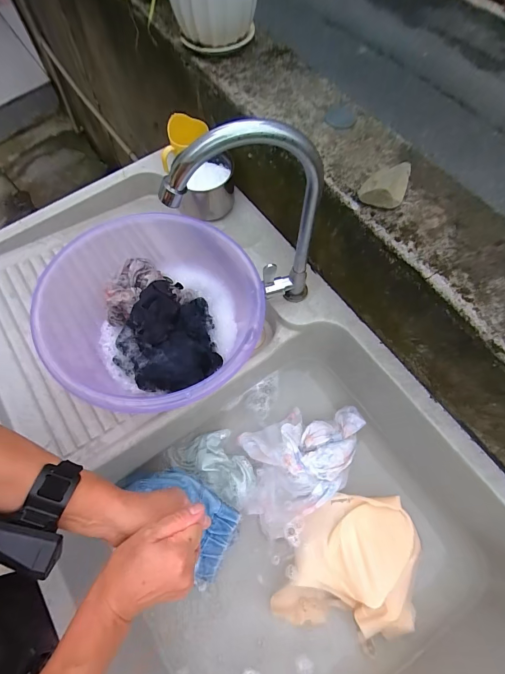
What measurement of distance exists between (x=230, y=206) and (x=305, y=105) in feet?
0.61

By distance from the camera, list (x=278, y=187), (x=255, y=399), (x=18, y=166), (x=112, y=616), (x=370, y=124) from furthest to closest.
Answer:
(x=18, y=166) > (x=255, y=399) > (x=278, y=187) > (x=370, y=124) > (x=112, y=616)

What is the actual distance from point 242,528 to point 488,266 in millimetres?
514

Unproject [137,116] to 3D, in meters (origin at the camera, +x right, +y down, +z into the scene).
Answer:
(-0.297, -0.563, 0.857)

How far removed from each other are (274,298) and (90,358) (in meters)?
0.32

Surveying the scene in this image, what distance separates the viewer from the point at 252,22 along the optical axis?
1.639 feet

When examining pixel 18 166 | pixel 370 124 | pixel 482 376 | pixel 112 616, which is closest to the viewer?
pixel 112 616

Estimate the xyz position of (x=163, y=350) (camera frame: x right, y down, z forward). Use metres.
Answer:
(-0.120, 0.019, 0.438)

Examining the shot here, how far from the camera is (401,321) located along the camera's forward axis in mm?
454

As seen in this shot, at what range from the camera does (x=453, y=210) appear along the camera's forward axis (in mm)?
422

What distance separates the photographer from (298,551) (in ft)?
1.70

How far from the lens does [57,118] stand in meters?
1.56

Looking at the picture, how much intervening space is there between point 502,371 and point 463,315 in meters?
0.07

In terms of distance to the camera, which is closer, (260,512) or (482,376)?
(482,376)

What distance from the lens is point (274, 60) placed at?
20.67 inches

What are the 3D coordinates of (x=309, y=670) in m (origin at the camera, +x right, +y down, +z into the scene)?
(0.082, 0.481, 0.457)

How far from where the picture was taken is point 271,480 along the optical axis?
0.57 meters

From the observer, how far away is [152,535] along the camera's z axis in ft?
0.99

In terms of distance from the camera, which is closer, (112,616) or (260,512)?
(112,616)

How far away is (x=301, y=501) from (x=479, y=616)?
0.28 meters

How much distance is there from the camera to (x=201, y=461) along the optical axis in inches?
22.03

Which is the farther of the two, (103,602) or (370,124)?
(370,124)

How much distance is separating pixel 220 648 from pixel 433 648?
1.016 feet
